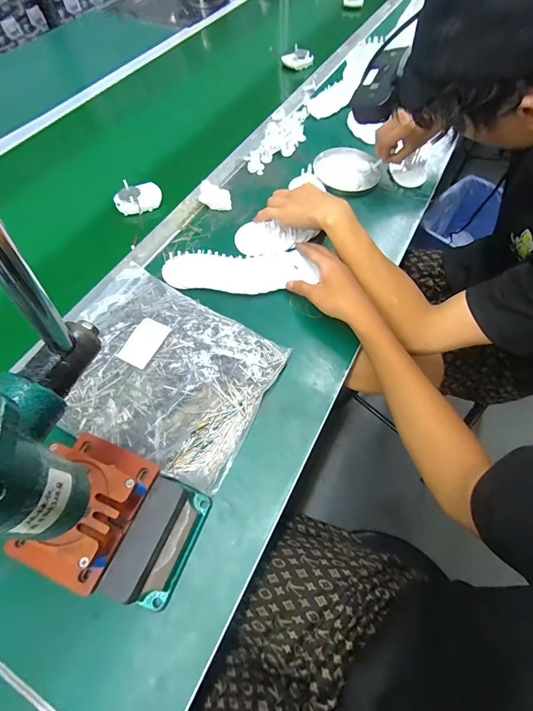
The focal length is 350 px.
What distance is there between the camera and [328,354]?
48.1 cm

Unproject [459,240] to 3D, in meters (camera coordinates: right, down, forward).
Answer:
(0.841, -0.501, 1.524)

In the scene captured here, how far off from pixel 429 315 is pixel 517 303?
95 millimetres

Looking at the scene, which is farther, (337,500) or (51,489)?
(337,500)

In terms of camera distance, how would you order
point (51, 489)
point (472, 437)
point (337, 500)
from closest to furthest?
point (51, 489) < point (472, 437) < point (337, 500)

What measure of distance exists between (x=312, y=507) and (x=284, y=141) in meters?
0.96

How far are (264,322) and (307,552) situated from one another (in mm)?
350

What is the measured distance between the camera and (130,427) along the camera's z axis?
1.312ft

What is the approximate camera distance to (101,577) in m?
0.30

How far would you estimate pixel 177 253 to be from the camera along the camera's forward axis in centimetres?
51.9

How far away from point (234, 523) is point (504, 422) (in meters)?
1.54

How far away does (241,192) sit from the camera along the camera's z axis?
635 millimetres

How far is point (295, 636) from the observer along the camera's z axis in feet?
1.52

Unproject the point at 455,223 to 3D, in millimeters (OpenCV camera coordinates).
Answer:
(782, -550, 1450)

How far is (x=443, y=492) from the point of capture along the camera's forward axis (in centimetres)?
41.5

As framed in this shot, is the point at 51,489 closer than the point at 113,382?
Yes

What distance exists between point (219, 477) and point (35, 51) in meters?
2.48

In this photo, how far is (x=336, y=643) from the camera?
0.44 meters

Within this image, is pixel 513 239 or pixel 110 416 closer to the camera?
pixel 110 416

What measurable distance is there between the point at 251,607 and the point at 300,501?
58.1 cm

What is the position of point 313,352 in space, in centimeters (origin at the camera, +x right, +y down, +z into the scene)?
(6.4, -0.4, 48.6)

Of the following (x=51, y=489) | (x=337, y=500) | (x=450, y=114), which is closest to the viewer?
(x=51, y=489)

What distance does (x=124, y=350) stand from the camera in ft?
1.37
